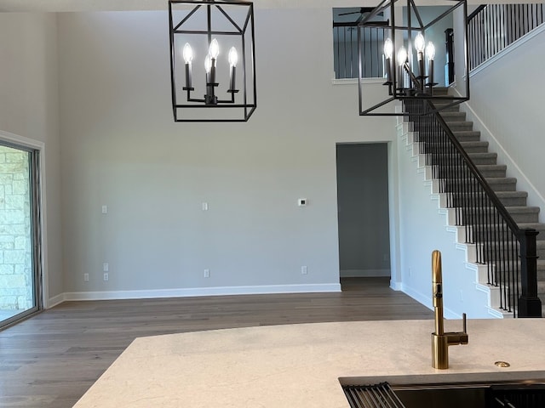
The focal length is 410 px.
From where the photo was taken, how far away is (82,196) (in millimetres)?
6867

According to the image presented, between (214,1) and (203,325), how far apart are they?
4.16m

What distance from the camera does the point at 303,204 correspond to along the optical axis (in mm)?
7023

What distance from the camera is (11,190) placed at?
18.6 feet

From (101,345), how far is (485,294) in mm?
4141

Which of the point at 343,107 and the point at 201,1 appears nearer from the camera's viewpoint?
the point at 201,1

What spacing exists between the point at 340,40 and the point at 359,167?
3.44 metres

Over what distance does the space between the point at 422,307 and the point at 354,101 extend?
3.54m

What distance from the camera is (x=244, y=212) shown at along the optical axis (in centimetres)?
698

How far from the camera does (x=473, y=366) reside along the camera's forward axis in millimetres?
1296

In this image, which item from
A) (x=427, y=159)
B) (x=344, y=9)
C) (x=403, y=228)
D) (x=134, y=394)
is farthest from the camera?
(x=344, y=9)

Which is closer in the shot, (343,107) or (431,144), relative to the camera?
(431,144)

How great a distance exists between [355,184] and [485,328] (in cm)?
723

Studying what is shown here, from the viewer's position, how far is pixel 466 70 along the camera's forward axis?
1.80m

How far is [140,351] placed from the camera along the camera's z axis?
1.49 meters

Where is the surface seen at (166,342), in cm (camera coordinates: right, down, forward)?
(-41, 53, 160)

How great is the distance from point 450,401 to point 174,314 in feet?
16.4

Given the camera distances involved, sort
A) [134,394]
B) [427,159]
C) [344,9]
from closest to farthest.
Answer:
[134,394] → [427,159] → [344,9]

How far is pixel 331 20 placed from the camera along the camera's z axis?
705 centimetres

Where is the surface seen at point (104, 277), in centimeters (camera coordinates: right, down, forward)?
(-280, 123, 687)

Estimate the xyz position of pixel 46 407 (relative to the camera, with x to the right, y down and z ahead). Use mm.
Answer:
(-1705, 1538, 3115)

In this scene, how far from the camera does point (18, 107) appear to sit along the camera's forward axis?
5656 mm

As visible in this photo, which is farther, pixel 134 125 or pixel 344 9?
pixel 344 9
